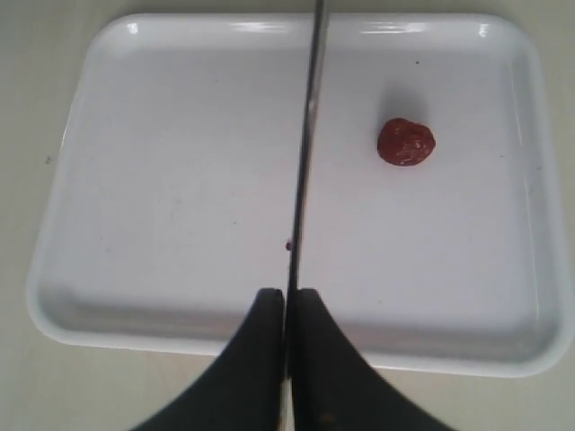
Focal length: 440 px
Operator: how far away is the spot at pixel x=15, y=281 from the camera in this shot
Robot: Looks like 9.3 inches.
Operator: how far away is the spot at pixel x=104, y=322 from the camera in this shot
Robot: Looks like 8.7 inches.
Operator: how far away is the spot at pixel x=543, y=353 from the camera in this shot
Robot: Looks like 7.7 inches.
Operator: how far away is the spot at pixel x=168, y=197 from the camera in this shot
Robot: Looks like 9.5 inches.
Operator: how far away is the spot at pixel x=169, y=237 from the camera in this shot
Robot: Looks like 9.2 inches.
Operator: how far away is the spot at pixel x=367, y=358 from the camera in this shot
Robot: Looks like 7.9 inches.
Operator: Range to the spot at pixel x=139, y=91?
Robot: 10.5 inches.
